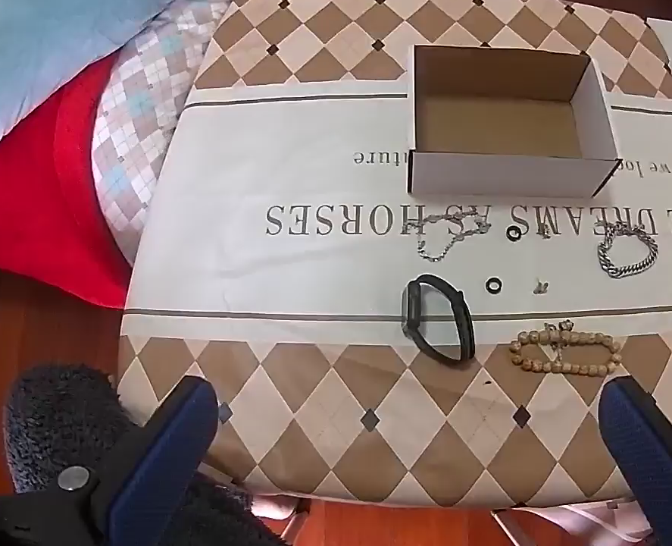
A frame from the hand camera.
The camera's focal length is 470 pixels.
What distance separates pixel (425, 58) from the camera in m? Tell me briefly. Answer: The camera sees pixel (425, 58) at a depth of 0.391 m.
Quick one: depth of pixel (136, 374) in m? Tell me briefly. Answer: From the lens, pixel (136, 374) is about 0.388 m away.
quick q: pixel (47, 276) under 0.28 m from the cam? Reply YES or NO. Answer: NO
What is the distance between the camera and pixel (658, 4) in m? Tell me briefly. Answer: Relative to the camera, pixel (658, 4) sits at a depth of 1.014 m.
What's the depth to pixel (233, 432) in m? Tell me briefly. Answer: In this image, the depth of pixel (233, 432) is roughly 0.363 m.
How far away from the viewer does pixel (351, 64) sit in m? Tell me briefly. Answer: Pixel (351, 64) lies at roughly 0.466 m from the camera.
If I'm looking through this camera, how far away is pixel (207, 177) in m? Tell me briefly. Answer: The camera sees pixel (207, 177) at a depth of 0.442 m.
